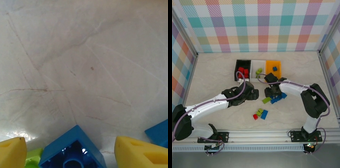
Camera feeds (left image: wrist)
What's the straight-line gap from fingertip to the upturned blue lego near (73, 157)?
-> 0.3 in
